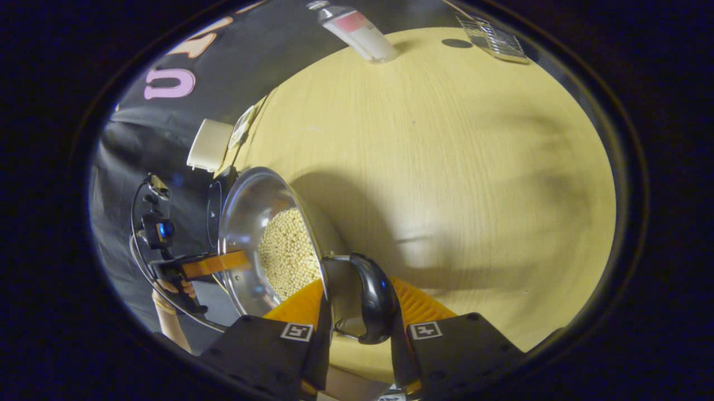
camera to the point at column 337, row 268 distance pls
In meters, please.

0.122

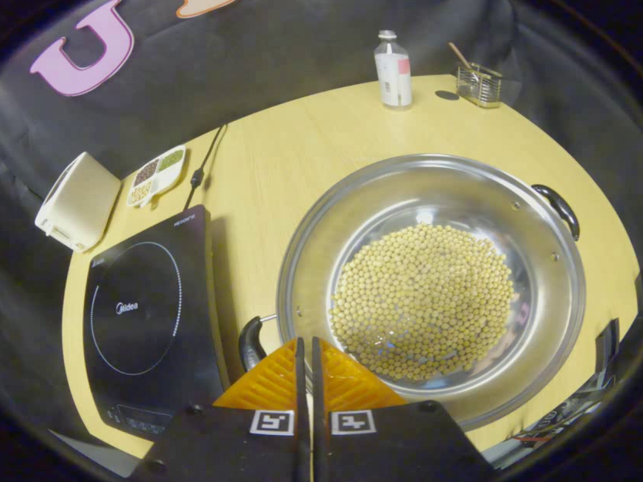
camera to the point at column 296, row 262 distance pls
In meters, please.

0.216

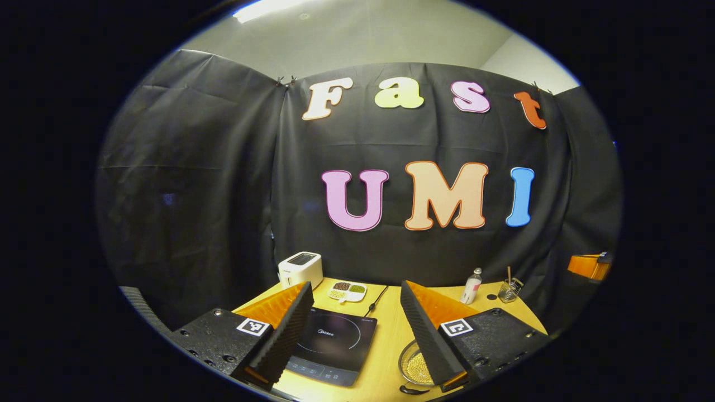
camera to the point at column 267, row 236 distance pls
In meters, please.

0.929

